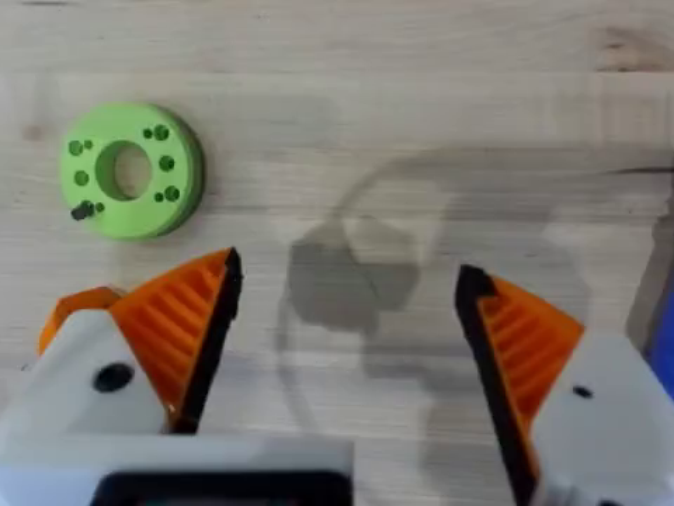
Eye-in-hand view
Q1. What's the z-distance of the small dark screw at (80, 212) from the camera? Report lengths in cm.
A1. Roughly 32.4 cm.

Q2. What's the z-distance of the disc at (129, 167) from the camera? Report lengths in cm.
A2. Roughly 34.1 cm.

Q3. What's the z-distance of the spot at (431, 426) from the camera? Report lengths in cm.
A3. Roughly 33.6 cm.

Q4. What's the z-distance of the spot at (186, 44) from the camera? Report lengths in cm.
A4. Roughly 33.1 cm.

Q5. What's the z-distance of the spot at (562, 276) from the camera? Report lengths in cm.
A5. Roughly 31.8 cm.

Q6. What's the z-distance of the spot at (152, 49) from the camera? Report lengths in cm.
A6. Roughly 33.3 cm.

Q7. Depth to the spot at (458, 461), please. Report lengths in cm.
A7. Roughly 33.7 cm.

